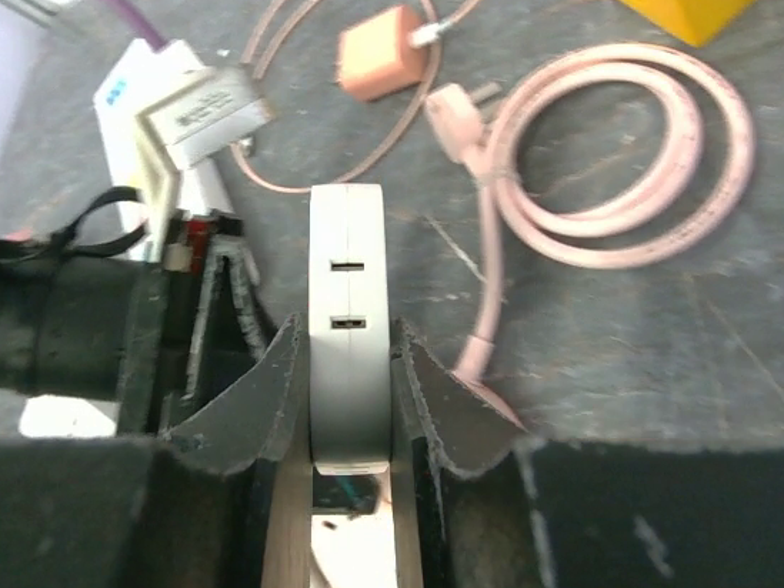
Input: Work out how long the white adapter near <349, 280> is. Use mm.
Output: 62 millimetres
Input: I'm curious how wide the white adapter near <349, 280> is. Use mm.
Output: 16 millimetres
